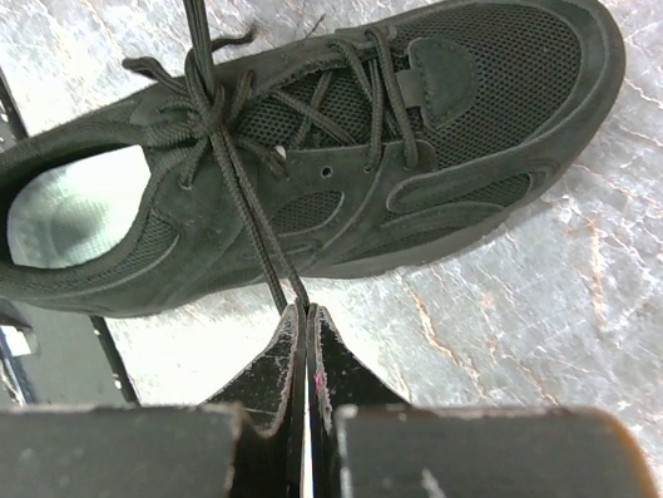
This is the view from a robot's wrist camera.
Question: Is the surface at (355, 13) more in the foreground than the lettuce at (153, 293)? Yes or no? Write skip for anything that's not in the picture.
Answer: skip

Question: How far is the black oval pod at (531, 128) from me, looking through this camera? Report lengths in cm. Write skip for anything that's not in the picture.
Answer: skip

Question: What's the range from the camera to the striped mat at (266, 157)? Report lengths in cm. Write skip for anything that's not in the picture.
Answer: skip

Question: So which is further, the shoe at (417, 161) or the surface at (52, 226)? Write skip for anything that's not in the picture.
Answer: The surface at (52, 226).

